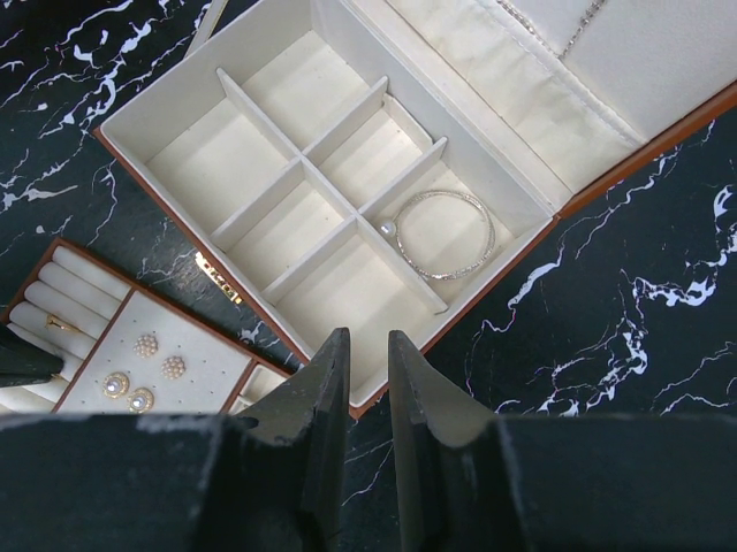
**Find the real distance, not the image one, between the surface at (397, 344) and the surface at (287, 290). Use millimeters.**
Best guess: 189 mm.

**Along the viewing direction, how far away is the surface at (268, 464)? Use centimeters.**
Looks like 4.4 cm.

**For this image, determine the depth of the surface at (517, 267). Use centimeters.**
33.1 cm or so.

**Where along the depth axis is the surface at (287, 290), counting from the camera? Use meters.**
Approximately 0.303 m.

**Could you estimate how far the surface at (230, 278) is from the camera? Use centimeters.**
That's 25.9 cm.

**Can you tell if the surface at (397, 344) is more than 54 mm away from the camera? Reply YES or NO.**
YES.

